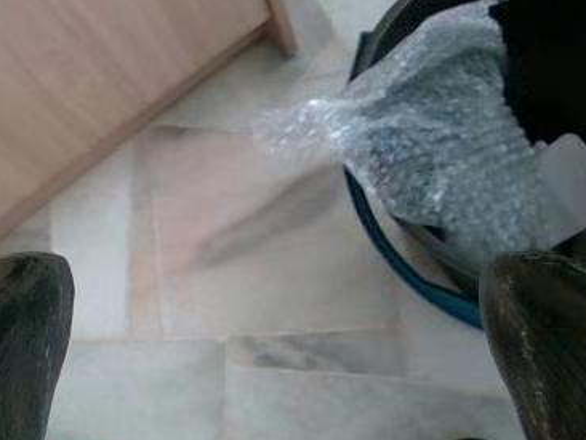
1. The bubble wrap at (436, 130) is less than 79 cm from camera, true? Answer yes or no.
Yes
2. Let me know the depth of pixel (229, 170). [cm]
I'd estimate 83.4 cm.
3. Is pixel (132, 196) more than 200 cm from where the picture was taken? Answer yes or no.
No
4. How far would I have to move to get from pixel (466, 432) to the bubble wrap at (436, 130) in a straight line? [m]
That's roughly 0.328 m.
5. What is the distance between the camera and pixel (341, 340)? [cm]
The camera is 72.6 cm from pixel (341, 340).
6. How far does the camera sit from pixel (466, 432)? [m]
Looks like 0.666 m.
